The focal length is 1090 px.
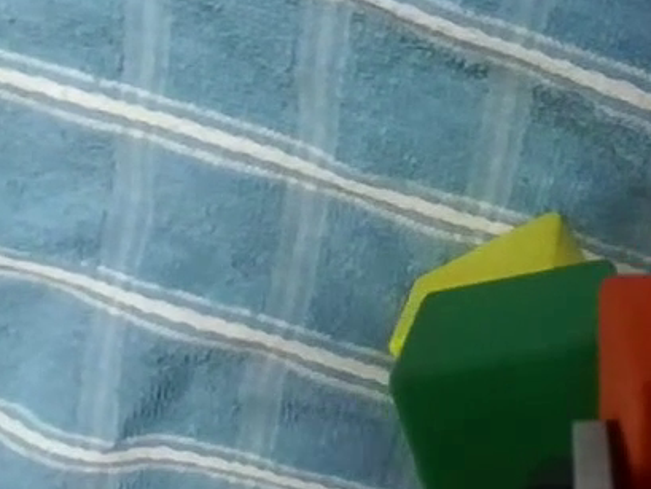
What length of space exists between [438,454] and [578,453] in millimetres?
91

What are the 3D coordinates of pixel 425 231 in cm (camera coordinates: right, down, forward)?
(3.0, -0.4, 32.4)

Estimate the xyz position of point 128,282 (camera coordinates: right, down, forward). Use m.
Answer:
(-0.057, 0.013, 0.353)

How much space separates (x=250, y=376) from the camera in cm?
35.6

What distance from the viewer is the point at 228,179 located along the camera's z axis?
0.334 meters

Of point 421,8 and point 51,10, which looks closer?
point 421,8

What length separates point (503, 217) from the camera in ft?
1.039

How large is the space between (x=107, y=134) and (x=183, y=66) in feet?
0.106

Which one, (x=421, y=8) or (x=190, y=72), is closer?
(x=421, y=8)

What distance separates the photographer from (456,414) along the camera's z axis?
0.232 m

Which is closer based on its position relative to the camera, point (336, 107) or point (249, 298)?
point (336, 107)

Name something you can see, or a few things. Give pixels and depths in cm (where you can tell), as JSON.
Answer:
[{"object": "yellow block", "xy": [514, 258]}, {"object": "green block", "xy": [497, 394], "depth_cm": 22.8}]

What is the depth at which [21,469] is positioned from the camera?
1.269ft

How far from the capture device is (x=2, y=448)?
38.7 centimetres

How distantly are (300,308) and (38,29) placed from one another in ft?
0.341

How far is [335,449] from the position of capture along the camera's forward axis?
0.361m

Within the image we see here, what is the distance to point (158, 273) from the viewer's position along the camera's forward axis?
0.350 m

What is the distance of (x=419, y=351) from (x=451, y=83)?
92 millimetres
